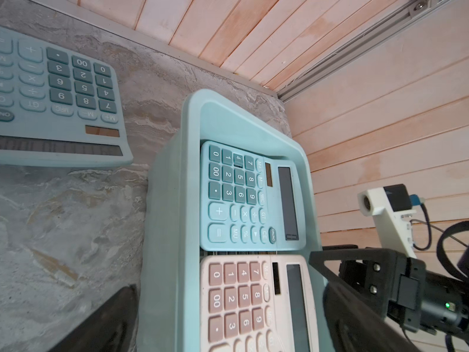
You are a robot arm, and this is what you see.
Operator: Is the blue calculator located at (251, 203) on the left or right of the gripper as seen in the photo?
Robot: right
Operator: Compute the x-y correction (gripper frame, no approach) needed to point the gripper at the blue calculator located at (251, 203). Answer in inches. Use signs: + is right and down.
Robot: 1.0, 1.5
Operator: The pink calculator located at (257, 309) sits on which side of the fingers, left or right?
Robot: right
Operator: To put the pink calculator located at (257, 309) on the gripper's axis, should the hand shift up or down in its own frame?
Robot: down
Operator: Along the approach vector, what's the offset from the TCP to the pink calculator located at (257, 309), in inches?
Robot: 2.0
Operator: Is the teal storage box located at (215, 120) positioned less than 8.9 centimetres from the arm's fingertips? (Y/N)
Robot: N
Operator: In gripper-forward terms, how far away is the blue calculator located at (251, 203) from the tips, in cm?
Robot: 13.0
